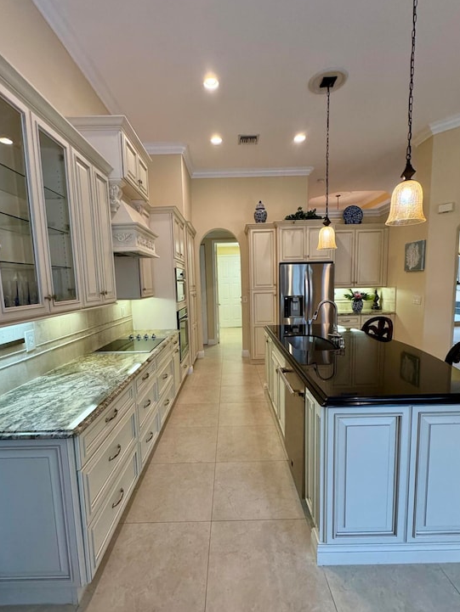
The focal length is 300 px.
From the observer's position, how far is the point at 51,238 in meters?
1.65

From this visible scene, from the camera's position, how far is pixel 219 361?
5.51 meters

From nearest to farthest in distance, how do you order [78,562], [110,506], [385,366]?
1. [78,562]
2. [110,506]
3. [385,366]

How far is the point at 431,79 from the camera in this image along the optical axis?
312 cm

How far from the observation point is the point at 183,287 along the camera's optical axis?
4235 millimetres

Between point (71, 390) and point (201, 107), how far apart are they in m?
3.30

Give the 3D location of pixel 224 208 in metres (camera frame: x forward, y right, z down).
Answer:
(5.50, -0.11, -1.77)

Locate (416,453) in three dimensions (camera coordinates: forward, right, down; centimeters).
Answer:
(141, 90, 71)

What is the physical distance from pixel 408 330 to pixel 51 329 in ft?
16.0

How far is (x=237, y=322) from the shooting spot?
30.7 feet

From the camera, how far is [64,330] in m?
2.21

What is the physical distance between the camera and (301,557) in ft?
5.04

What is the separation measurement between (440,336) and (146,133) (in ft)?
15.9

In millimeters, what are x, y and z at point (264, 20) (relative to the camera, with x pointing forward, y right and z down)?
(2359, 259, -2171)

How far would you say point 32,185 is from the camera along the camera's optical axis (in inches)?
58.1

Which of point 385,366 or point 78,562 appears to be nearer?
point 78,562

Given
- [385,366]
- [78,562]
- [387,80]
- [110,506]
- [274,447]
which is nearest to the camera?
[78,562]

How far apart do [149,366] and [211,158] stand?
149 inches

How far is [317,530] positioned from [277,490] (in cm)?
56

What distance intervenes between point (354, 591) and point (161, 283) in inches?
126

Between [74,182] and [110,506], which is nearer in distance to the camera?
[110,506]

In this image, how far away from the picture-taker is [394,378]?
1596mm

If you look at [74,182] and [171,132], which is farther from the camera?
[171,132]
